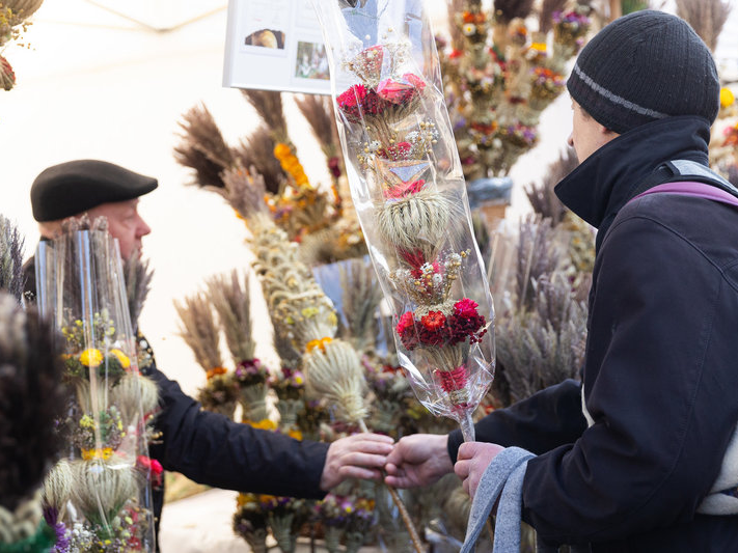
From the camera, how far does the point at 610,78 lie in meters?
1.37

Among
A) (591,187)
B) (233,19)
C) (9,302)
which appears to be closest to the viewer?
(9,302)

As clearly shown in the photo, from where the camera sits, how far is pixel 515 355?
216 cm

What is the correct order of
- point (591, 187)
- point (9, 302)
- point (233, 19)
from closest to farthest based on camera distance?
point (9, 302)
point (591, 187)
point (233, 19)

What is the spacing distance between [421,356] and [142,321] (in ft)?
8.44

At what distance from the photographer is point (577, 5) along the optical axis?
3.36 meters

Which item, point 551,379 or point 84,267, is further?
point 551,379

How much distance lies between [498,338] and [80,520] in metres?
1.18

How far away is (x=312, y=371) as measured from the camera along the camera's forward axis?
2.30 m

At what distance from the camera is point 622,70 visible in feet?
4.45

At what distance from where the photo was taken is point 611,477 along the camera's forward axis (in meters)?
1.16

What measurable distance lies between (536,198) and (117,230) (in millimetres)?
1581

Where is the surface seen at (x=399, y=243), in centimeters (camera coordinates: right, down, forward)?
(6, -6, 153)

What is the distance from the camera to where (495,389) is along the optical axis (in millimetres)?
2255

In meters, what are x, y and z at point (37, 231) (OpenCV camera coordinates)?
(-0.91, -0.12, 2.26)

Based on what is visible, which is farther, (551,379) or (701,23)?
(701,23)

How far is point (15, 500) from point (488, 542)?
1.13 m

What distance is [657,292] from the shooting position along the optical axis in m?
1.15

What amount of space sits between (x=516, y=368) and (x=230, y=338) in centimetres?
104

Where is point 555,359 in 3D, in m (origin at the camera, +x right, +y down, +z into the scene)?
(0.48, 0.21, 2.12)

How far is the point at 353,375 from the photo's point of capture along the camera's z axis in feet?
7.59

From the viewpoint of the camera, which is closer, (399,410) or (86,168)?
(86,168)

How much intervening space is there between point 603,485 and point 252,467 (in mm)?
1224
